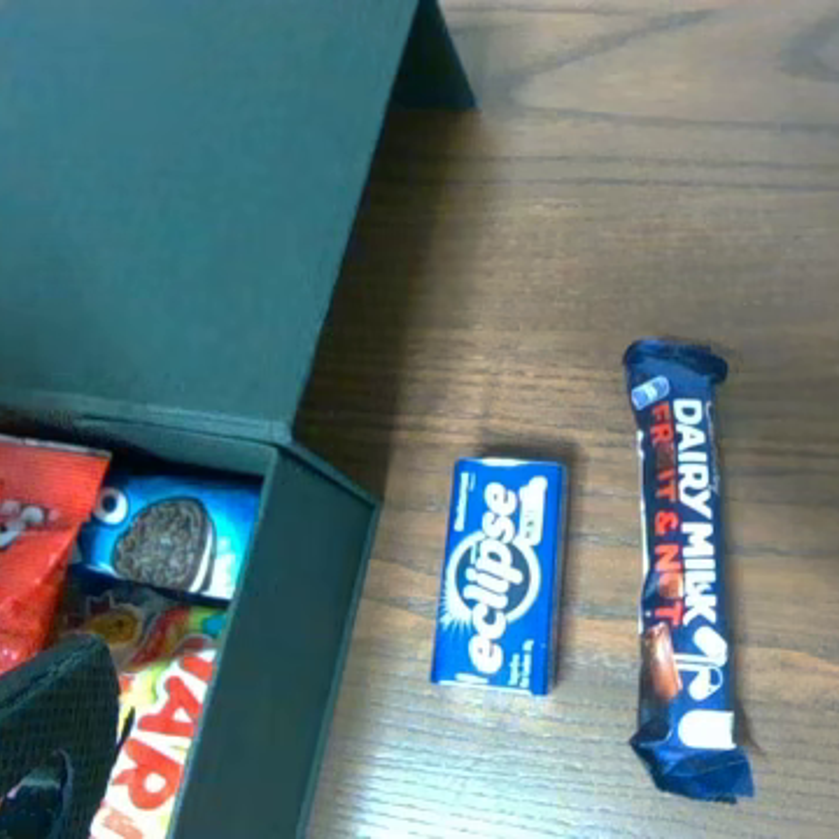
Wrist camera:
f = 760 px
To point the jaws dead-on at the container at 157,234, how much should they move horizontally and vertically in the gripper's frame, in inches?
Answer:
4.4 in left, then 0.8 in up
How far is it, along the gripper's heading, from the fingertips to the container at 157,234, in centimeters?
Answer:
About 18.9 cm
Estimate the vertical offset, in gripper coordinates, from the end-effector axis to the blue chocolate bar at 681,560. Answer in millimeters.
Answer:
69 mm down
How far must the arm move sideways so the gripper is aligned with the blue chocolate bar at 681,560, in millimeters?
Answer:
64 mm right
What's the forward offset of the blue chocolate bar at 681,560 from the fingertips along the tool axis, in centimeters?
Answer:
About 12.7 cm
